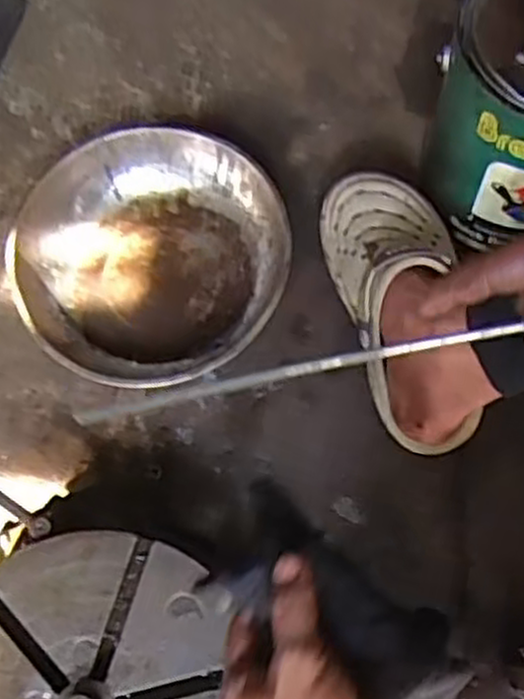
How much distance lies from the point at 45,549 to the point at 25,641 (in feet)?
0.21

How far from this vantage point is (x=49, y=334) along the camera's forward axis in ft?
2.42

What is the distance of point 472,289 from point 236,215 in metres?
0.52

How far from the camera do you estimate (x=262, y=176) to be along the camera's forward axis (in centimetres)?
78.1

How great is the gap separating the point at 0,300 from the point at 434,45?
1.812ft

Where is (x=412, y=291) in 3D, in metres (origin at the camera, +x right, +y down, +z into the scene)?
(0.129, -0.047, 0.664)

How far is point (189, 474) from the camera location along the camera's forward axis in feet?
2.34

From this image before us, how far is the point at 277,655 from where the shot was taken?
1.148ft

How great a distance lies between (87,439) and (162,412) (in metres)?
0.07

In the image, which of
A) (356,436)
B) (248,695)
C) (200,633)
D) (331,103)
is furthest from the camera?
(331,103)

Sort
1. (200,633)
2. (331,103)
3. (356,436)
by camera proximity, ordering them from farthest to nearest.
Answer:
(331,103), (356,436), (200,633)

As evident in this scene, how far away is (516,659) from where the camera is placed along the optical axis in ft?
2.01

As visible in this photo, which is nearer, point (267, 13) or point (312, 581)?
point (312, 581)

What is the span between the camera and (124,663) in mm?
539

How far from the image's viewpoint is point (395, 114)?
0.89 metres

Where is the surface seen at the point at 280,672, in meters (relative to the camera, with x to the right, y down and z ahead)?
(0.009, 0.146, 0.341)

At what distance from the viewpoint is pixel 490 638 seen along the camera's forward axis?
0.62 m

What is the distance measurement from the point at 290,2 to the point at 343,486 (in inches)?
24.07

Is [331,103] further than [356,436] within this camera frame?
Yes

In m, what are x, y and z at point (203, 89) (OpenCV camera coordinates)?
(-0.062, -0.290, 0.937)

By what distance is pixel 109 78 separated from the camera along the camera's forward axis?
94.2cm

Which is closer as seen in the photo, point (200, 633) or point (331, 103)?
point (200, 633)

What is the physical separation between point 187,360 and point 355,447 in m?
0.18
